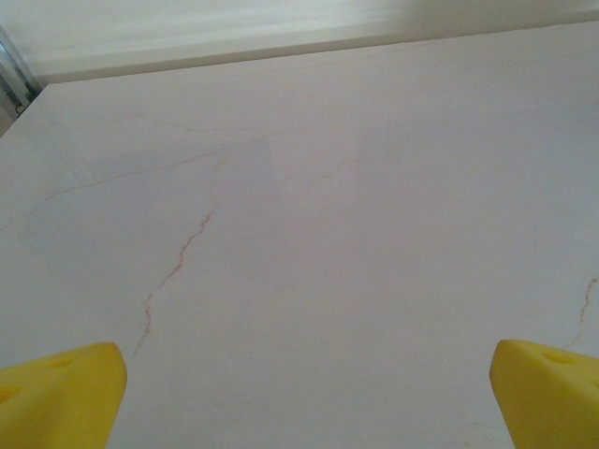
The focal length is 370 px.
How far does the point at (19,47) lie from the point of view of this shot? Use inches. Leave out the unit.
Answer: 15.3
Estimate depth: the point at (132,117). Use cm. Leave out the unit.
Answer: 32.8
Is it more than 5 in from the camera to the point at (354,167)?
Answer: yes
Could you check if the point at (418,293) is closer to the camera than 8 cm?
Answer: no
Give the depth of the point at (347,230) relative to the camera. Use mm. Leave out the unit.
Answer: 213
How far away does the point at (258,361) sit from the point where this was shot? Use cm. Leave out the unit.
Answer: 16.7
